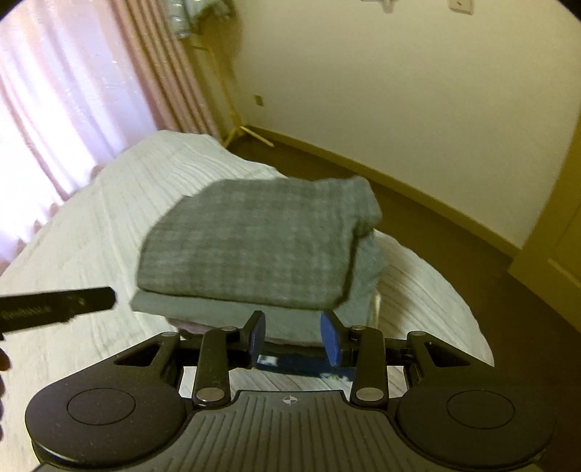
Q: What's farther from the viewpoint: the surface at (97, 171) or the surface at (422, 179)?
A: the surface at (97, 171)
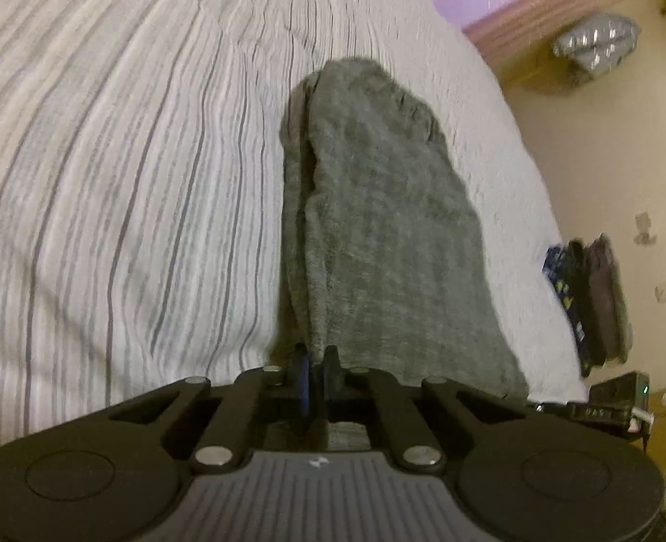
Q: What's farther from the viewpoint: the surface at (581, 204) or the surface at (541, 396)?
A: the surface at (581, 204)
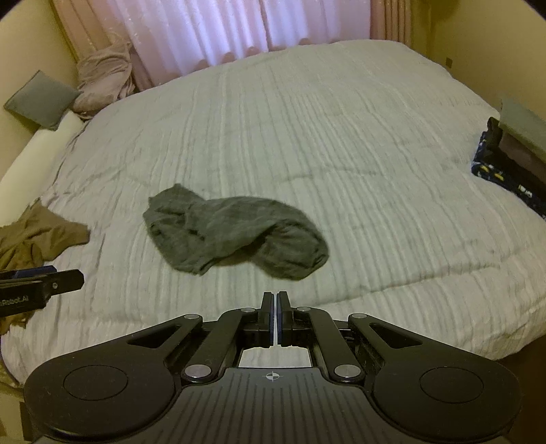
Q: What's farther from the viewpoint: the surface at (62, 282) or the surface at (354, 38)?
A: the surface at (354, 38)
